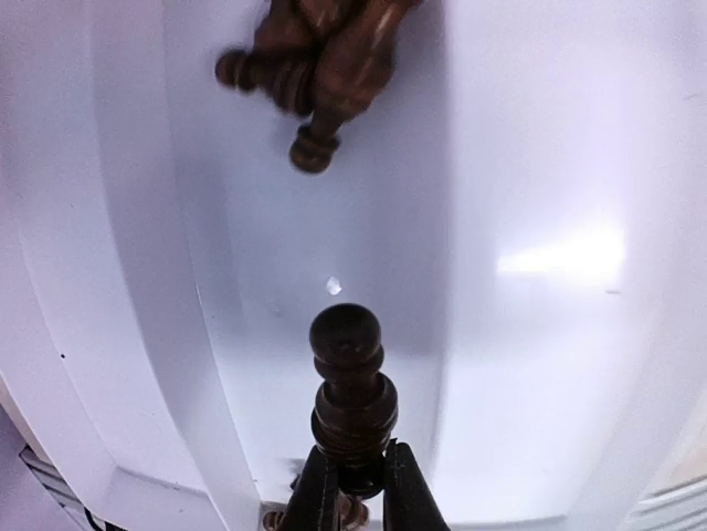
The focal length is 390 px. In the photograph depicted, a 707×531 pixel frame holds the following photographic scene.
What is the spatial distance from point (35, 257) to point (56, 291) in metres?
0.019

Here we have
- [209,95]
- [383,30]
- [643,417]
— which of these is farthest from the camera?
[643,417]

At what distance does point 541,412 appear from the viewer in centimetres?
13.2

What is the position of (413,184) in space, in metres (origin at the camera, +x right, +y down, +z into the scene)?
(0.016, -0.023, 0.107)

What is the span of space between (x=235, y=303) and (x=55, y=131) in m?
0.101

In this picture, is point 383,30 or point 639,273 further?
point 639,273

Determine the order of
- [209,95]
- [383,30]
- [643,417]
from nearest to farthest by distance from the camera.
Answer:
[383,30] → [209,95] → [643,417]

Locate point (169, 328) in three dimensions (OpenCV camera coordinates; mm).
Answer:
(-66, 22, 127)

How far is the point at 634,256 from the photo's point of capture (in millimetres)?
105

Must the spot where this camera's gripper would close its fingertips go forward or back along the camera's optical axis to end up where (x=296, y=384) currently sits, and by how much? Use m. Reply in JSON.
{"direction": "forward", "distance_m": 0.045}

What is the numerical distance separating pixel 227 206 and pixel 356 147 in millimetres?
44

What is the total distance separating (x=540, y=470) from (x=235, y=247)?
15.9 cm

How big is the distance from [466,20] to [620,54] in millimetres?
47

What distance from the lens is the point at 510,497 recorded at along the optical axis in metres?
0.155

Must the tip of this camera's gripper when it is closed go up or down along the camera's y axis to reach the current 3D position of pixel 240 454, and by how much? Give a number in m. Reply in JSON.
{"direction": "down", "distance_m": 0.036}

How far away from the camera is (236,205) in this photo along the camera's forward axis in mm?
116

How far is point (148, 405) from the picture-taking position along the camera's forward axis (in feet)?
0.525

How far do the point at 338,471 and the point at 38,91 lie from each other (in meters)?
0.172

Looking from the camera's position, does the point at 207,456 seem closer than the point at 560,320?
No

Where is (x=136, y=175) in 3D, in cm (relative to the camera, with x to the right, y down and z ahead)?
(-6.8, -2.8, 10.7)

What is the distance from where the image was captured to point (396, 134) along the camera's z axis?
0.102m

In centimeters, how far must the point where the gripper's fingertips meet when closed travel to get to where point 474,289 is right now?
6.0

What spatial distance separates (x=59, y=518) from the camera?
0.885 ft

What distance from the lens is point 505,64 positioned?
0.297 feet

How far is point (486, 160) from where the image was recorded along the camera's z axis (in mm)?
101

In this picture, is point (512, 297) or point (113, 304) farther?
point (113, 304)

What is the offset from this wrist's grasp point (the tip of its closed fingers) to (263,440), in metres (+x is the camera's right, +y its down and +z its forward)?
(-0.041, 0.025, 0.061)
